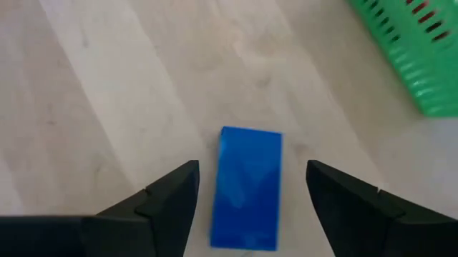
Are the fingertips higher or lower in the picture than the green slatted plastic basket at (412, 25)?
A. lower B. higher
A
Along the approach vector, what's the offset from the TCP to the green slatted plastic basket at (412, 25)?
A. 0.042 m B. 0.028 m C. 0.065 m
C
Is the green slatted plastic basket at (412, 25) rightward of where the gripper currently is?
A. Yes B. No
A
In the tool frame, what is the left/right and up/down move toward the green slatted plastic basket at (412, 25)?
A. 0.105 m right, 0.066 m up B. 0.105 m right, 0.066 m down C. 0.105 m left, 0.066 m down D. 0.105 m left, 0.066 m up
A
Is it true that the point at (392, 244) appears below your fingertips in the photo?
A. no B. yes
B
